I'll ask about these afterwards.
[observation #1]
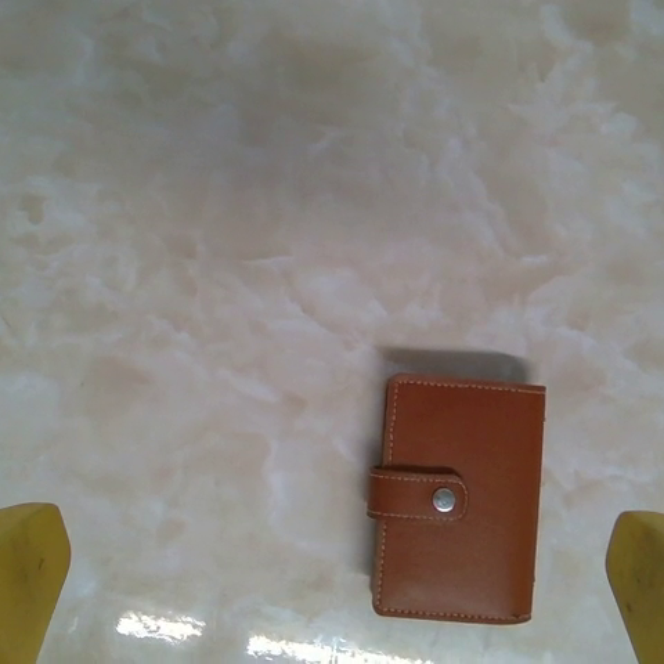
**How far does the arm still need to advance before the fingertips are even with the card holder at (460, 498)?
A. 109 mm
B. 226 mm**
A

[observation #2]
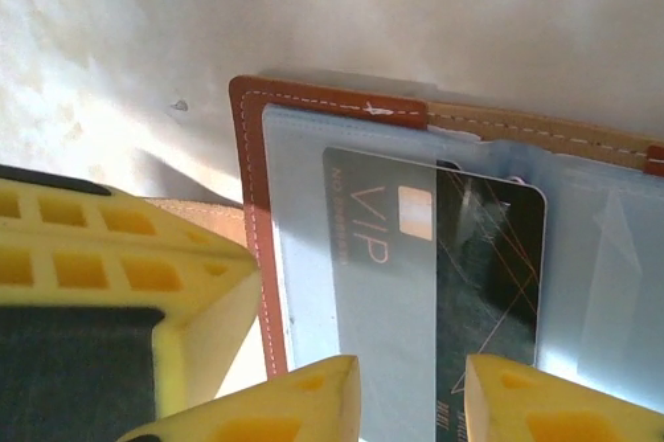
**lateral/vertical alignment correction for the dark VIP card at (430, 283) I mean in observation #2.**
Right by 4 mm and up by 3 mm.

